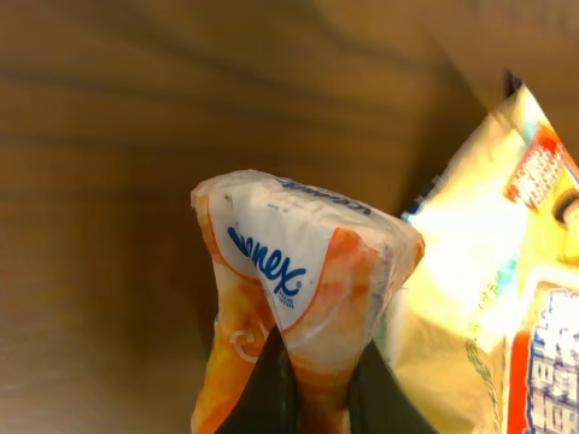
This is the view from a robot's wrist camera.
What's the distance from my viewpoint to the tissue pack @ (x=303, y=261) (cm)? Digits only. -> 8.0
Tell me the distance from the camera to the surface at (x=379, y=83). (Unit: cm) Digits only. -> 18.2
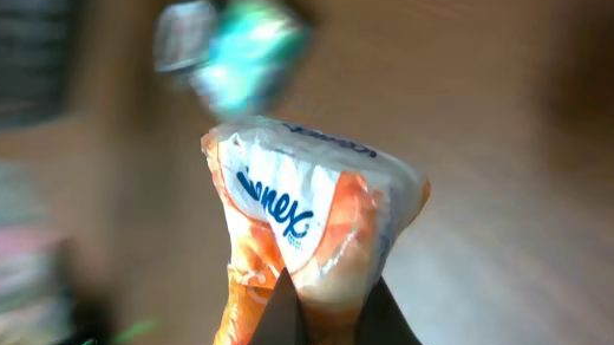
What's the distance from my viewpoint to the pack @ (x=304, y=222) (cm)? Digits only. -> 7.9
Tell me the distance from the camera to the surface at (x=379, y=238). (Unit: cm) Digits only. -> 7.4
